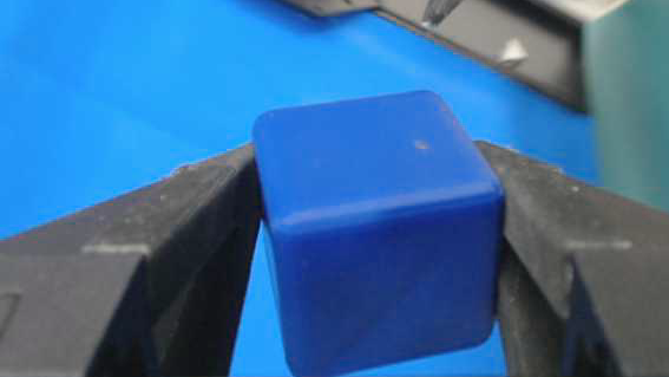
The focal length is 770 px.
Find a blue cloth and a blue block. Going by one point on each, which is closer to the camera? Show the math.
Blue cloth: pixel (143, 60), depth ≈ 57.0 cm
Blue block: pixel (384, 200), depth ≈ 11.3 cm
Compare the depths: 11.3 < 57.0
Answer: blue block
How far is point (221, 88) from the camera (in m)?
0.590
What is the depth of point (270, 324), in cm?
50.2
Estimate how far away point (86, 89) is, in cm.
53.6
